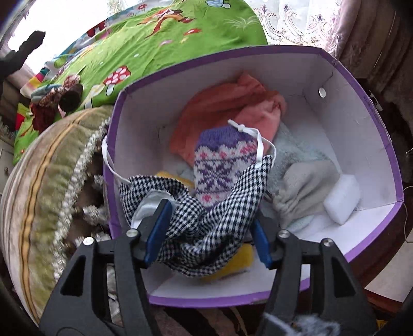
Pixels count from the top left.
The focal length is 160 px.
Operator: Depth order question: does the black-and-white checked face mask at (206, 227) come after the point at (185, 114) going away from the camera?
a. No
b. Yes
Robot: a
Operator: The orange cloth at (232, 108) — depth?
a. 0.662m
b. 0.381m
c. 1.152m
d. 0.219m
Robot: d
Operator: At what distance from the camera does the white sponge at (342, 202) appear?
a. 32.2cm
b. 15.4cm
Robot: b
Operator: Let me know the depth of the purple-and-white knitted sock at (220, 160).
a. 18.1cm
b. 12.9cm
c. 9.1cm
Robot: a
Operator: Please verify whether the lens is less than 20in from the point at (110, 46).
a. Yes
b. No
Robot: a
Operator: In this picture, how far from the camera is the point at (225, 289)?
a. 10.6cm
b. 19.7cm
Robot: a
